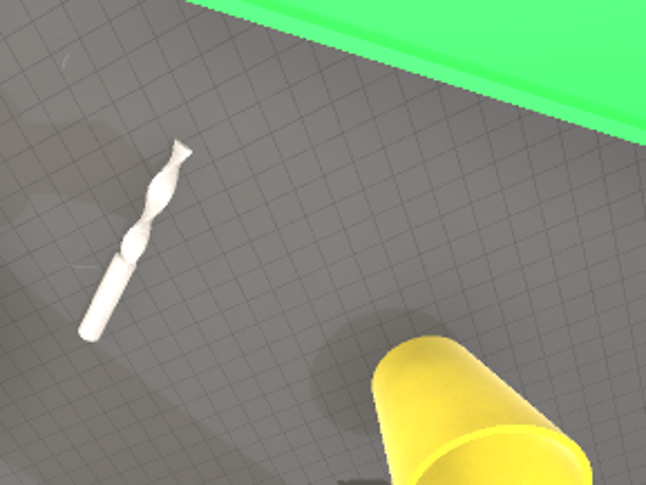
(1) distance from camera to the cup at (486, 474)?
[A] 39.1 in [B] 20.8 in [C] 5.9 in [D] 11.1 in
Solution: D
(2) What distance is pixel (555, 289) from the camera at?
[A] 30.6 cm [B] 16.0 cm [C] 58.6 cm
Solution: A
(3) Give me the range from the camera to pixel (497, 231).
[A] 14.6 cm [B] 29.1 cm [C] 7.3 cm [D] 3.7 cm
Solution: B
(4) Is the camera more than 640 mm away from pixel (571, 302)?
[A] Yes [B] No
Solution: B
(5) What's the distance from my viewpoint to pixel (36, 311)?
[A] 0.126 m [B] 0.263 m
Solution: B
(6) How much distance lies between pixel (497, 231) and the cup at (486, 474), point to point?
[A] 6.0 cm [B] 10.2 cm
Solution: B
